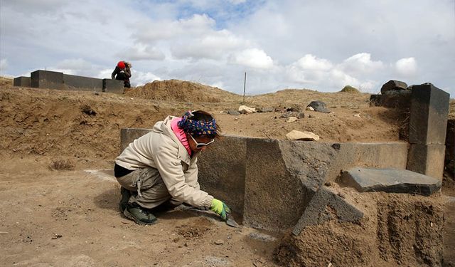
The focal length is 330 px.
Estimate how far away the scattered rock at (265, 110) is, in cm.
459.0
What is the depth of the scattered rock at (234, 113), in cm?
467.6
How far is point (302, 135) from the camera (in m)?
3.08
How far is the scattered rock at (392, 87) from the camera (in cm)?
449.6
